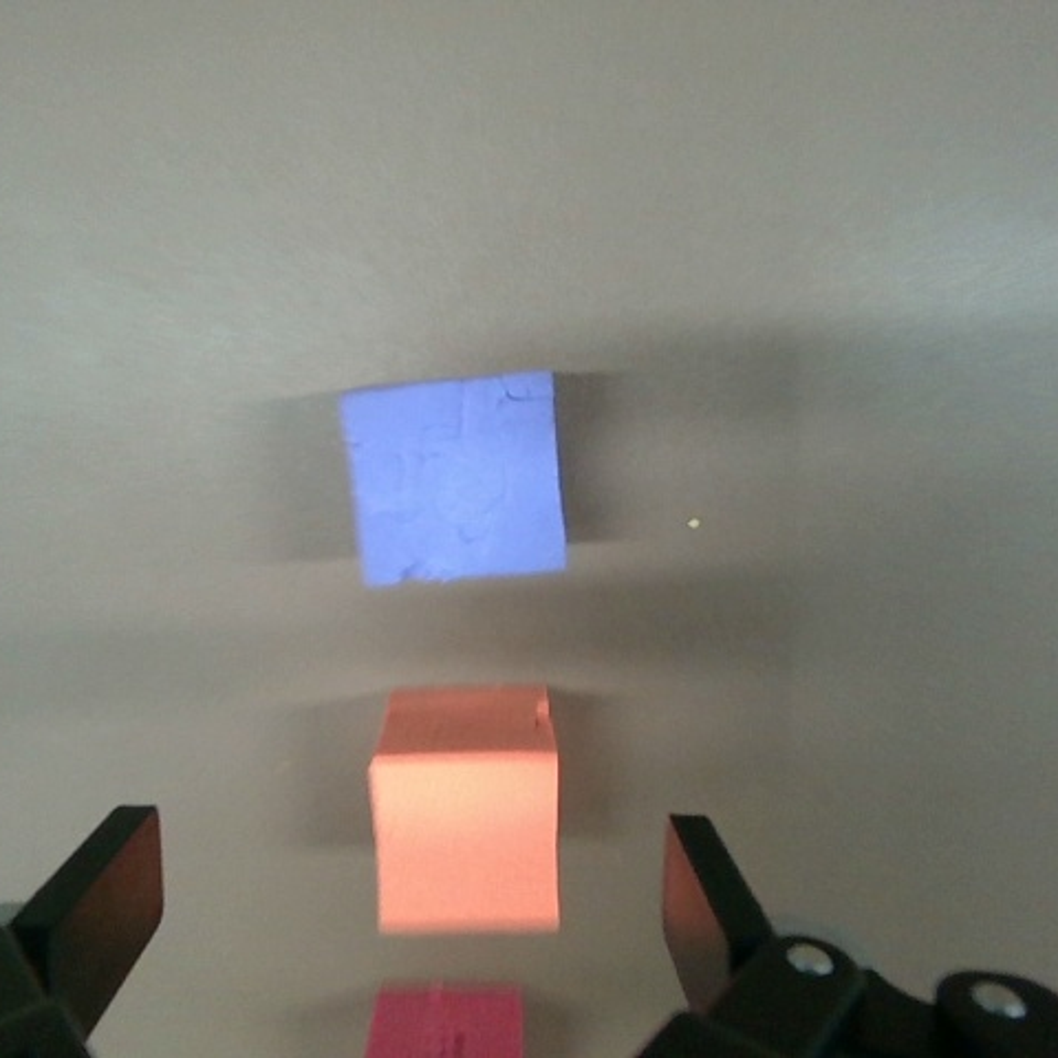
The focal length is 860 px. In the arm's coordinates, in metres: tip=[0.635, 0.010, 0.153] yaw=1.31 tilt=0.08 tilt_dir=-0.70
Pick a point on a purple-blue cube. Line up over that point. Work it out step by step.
Purple-blue cube: at (452, 461)
Where the gripper would land: (455, 635)
Gap right in the image ≈ 0.004 m
Gap up in the image ≈ 0.069 m
Image right, in the arm's axes = (cos(yaw), sin(yaw)) = (cos(1.31), sin(1.31)) = (0.258, 0.966)
Image up, in the arm's axes = (-sin(yaw), cos(yaw)) = (-0.966, 0.258)
Move = gap right * image right + gap up * image up = 0.004 * (0.258, 0.966) + 0.069 * (-0.966, 0.258) = (-0.066, 0.022) m
Goal = tip + move = (0.635, 0.010) + (-0.066, 0.022) = (0.569, 0.032) m
Length of the move = sqrt((-0.066)^2 + 0.022^2) = 0.070 m
Lined up before the move (within 0.02 m)? 0.070 >= 0.02, so no
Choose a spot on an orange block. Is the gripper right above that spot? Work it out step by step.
Orange block: at (463, 772)
Where the gripper would land: (455, 635)
Gap right in the image ≈ 0.005 m
Gap up in the image ≈ -0.027 m
Image right, in the arm's axes = (cos(yaw), sin(yaw)) = (cos(1.31), sin(1.31)) = (0.258, 0.966)
Image up, in the arm's axes = (-sin(yaw), cos(yaw)) = (-0.966, 0.258)
Move = gap right * image right + gap up * image up = 0.005 * (0.258, 0.966) + (-0.027) * (-0.966, 0.258) = (0.027, -0.002) m
Goal = tip + move = (0.635, 0.010) + (0.027, -0.002) = (0.662, 0.008) m
Length of the move = sqrt(0.027^2 + (-0.002)^2) = 0.027 m
Lined up (within 0.02 m)? 0.027 >= 0.02, so no
